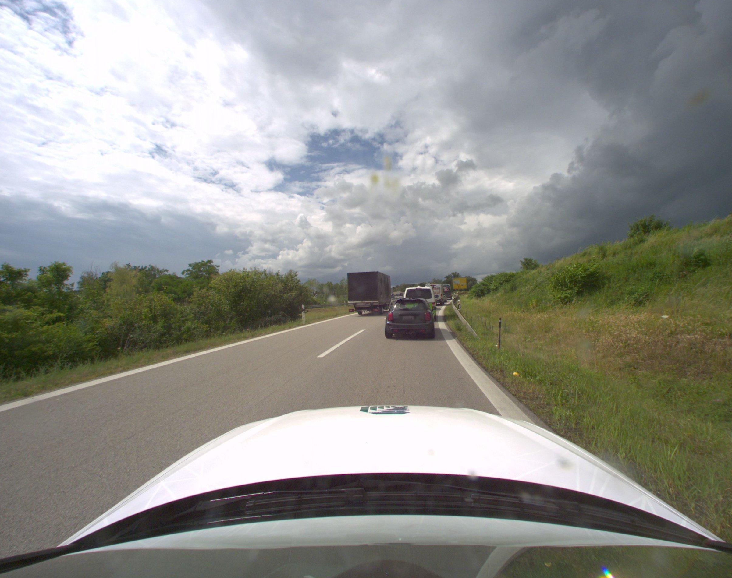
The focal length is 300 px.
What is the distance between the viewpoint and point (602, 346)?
23.0ft

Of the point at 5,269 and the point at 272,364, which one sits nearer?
the point at 272,364

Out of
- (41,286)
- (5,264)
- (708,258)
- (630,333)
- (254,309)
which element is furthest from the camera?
(254,309)

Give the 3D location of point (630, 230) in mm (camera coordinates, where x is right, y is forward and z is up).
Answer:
(35934, 38568, 7811)

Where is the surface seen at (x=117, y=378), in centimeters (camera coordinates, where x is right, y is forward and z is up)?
(-486, 603, -175)

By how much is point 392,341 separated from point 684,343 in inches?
268

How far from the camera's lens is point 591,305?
14.4 meters

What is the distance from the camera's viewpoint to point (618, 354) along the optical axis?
6.39 meters

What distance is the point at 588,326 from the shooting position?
8.12 m

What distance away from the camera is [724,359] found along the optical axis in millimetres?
4753

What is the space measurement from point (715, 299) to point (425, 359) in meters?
10.4

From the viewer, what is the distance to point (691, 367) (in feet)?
16.5

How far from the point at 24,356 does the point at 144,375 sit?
6.57 m

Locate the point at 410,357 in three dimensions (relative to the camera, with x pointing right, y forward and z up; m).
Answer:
(1.08, 7.09, -1.63)

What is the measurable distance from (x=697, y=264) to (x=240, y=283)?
24732 millimetres

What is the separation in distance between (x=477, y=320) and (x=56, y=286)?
63.2ft

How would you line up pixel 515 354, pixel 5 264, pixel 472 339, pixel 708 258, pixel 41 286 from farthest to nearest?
pixel 41 286 > pixel 5 264 > pixel 708 258 > pixel 472 339 > pixel 515 354

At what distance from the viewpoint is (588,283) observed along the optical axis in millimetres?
16247

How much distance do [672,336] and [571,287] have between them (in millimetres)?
12142

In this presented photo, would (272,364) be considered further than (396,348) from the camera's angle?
No

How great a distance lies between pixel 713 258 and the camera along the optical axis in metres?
11.4

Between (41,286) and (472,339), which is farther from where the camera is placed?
(41,286)

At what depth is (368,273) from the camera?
21.4 metres
